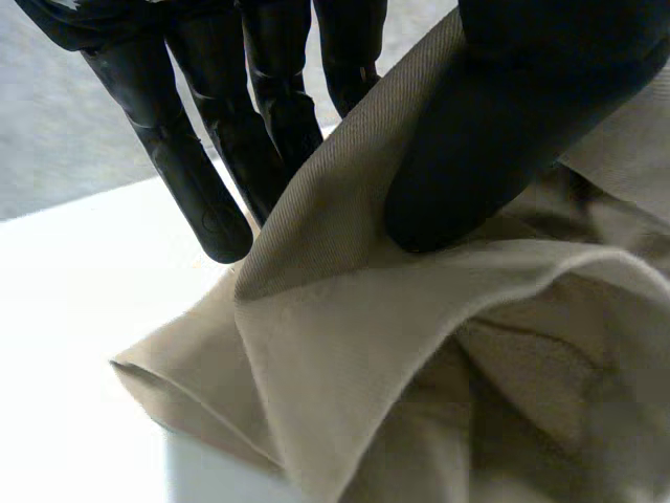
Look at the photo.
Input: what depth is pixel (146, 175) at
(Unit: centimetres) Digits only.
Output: 63
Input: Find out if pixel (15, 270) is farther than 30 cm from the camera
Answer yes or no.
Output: yes
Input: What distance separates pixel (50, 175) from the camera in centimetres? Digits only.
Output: 57
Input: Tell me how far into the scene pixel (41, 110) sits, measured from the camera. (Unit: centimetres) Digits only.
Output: 54
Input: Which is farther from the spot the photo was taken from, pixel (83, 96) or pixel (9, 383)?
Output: pixel (83, 96)
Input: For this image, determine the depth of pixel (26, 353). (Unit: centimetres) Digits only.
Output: 34
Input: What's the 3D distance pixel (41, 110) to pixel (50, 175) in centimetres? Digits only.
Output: 9
